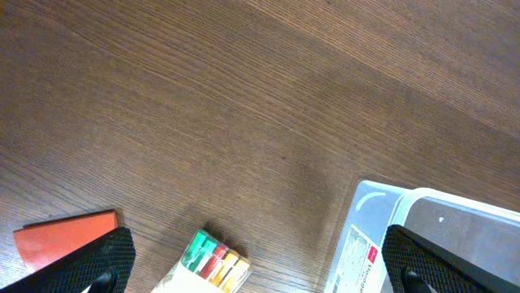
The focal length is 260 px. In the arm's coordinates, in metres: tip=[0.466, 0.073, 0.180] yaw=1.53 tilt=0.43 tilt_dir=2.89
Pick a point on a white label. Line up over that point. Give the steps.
White label: at (358, 264)
Going straight down, the gripper lands at: (243, 171)
Offset right in the picture ≈ 0.101 m
Offset up in the picture ≈ -0.076 m
Picture right, in the arm's axes = (cos(yaw), sin(yaw)) = (cos(1.53), sin(1.53)) = (0.041, 0.999)
Picture up, in the arm's axes = (-sin(yaw), cos(yaw)) = (-0.999, 0.041)
Move = offset right * picture right + offset up * picture up = 0.101 * (0.041, 0.999) + (-0.076) * (-0.999, 0.041) = (0.080, 0.098) m
Goal = tip + move = (0.466, 0.073) + (0.080, 0.098) = (0.546, 0.171) m
Distance to move = sqrt(0.080^2 + 0.098^2) = 0.127 m
Lined up already (within 0.02 m)? 0.127 >= 0.02, so no
